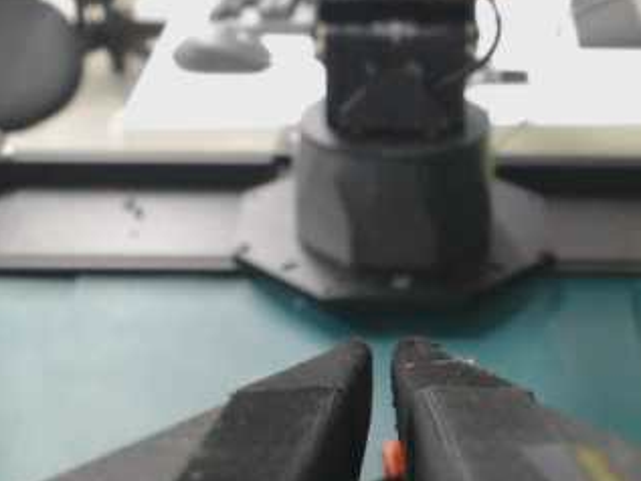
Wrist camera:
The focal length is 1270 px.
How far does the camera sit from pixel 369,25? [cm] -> 66.1 cm
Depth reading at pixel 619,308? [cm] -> 75.4 cm
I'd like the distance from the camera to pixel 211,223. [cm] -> 88.3 cm
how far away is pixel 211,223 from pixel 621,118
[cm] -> 40.8 cm
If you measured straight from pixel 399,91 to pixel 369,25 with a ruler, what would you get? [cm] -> 4.2 cm
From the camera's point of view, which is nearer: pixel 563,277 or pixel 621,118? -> Pixel 563,277
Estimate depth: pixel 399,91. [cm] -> 68.3 cm
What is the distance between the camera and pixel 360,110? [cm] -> 69.5 cm
